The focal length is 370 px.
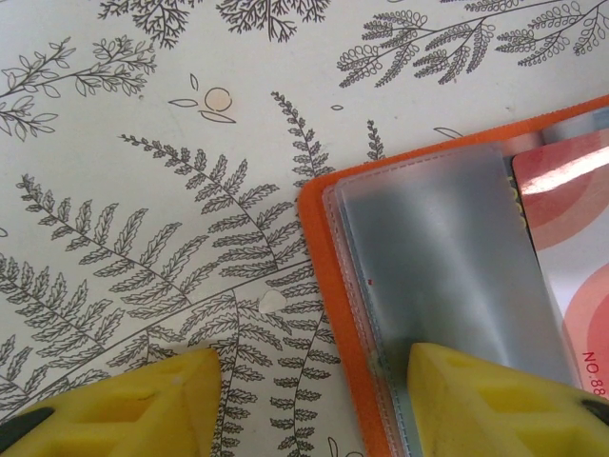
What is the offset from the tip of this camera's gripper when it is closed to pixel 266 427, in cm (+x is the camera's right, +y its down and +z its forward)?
(-1.2, 1.7, 0.2)

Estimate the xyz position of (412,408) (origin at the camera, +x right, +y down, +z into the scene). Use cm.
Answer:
(2.7, 4.7, 9.6)

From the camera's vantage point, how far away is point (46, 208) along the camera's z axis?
0.323 ft

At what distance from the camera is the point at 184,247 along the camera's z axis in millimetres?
99

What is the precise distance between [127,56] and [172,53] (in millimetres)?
12

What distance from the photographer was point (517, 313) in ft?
0.32

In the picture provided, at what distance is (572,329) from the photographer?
9.8 cm

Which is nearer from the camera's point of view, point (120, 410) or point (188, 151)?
point (120, 410)

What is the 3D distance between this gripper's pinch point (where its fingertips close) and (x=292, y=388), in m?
0.01

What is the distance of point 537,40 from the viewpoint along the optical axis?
0.11 meters

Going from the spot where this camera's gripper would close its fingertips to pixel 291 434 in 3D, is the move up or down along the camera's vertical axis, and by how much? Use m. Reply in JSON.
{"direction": "down", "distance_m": 0.019}

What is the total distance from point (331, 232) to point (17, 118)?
0.299 ft

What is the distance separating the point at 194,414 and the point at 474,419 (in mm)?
54

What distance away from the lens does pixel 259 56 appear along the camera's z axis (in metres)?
0.11

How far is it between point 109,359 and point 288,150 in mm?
73

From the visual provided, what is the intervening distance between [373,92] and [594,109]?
66mm

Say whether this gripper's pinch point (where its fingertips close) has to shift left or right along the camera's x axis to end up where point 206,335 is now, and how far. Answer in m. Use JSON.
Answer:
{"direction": "left", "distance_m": 0.028}

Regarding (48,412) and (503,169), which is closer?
(48,412)

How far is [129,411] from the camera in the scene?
7.3 cm

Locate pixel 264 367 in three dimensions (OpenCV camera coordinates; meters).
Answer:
(-0.012, 0.036, 0.097)

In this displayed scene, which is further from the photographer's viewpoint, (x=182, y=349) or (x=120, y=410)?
(x=182, y=349)

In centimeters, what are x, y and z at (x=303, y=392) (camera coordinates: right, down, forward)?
(-0.1, 4.3, 9.7)

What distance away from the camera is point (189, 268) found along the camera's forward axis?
3.89 inches

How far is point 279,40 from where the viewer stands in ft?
0.35
